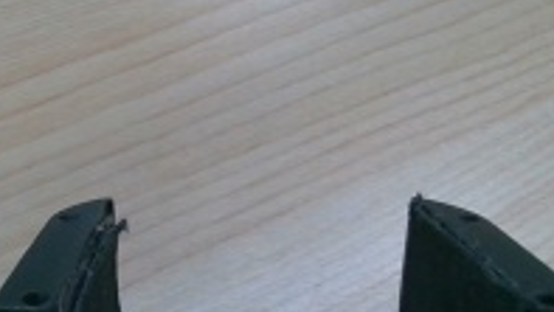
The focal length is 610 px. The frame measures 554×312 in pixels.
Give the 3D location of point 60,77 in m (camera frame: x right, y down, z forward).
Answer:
(-0.064, -0.023, 0.176)

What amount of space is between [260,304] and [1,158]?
3.14 inches

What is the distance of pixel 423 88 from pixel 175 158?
7.6cm

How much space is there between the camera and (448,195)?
6.54 inches

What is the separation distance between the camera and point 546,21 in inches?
8.21

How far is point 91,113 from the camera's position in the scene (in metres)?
0.169

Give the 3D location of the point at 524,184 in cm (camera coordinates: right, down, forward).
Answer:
(6.4, 0.8, 17.0)

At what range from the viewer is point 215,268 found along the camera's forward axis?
146 millimetres

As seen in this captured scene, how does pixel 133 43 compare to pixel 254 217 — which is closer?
pixel 254 217

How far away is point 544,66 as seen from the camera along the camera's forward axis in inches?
7.75

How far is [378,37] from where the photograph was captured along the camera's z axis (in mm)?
197

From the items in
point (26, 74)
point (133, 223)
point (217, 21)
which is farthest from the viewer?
point (217, 21)

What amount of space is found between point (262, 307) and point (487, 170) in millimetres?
73

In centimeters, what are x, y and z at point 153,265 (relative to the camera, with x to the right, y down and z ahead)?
(-3.0, 2.7, 14.5)

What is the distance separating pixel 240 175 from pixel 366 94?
47 mm

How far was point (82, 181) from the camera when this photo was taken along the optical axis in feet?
0.512

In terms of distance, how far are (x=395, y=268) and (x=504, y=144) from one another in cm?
5.2

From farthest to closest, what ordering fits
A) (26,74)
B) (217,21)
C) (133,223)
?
(217,21) → (26,74) → (133,223)

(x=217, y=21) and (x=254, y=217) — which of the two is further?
(x=217, y=21)

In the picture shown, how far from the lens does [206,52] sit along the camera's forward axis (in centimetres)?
18.7

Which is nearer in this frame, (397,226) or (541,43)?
(397,226)

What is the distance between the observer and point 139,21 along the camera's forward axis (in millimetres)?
192

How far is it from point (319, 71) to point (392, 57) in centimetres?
2.3
